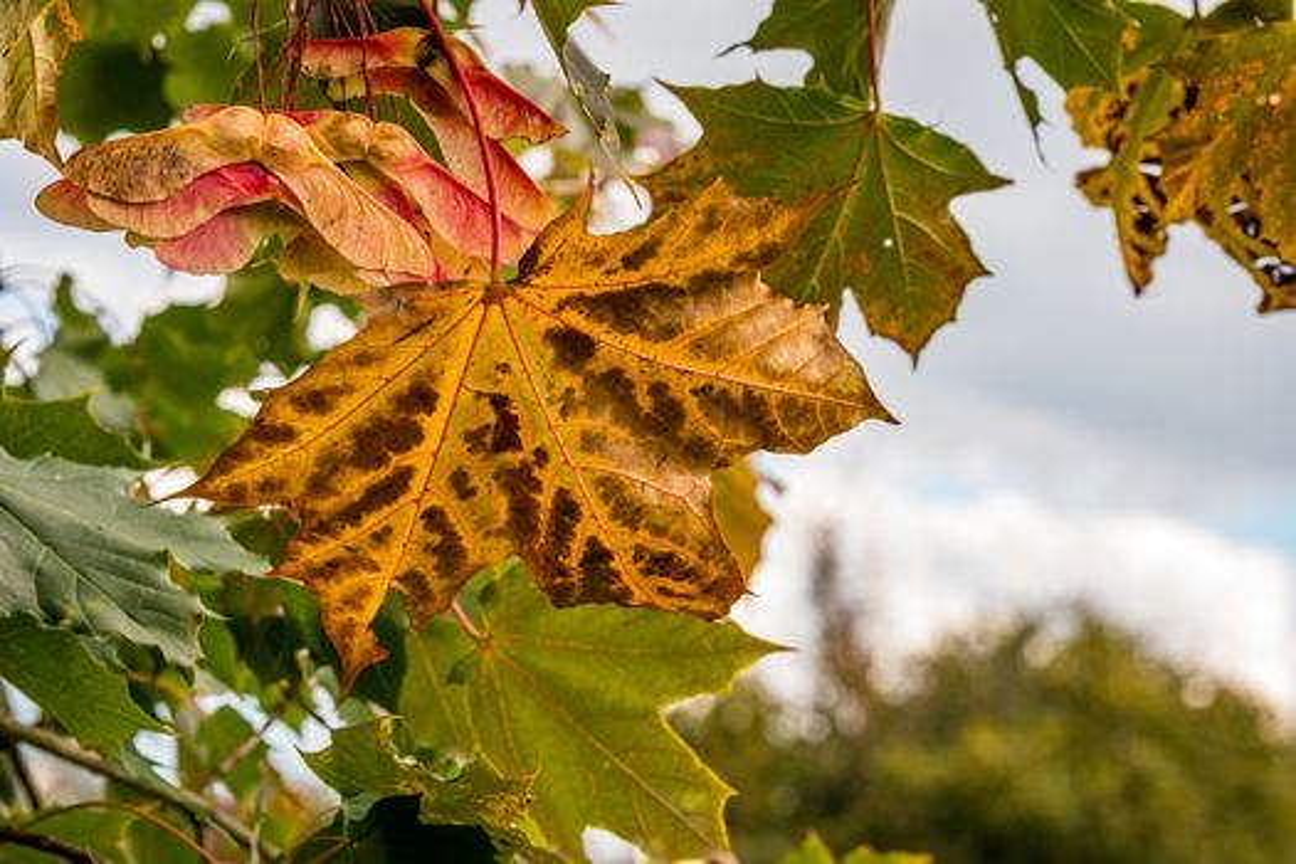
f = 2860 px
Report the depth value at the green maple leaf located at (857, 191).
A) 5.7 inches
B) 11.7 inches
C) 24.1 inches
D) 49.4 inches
C) 24.1 inches
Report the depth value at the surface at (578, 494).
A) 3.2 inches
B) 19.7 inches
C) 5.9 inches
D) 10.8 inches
B) 19.7 inches
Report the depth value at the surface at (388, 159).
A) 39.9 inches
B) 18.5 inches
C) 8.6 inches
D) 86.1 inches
B) 18.5 inches
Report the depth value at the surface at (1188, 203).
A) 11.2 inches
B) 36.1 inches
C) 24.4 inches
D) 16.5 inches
C) 24.4 inches
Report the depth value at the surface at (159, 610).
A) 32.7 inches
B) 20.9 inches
B) 20.9 inches
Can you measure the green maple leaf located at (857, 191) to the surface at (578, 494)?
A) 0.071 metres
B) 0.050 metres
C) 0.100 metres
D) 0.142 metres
D) 0.142 metres
